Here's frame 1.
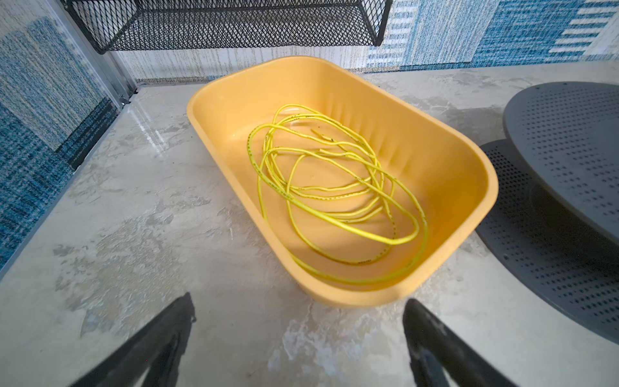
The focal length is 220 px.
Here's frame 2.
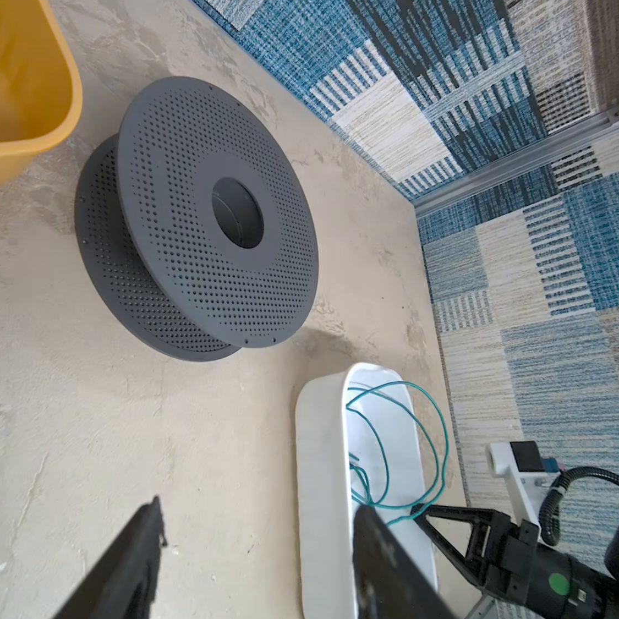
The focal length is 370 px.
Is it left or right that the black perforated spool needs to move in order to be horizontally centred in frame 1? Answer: Left
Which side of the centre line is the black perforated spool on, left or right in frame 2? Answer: Left
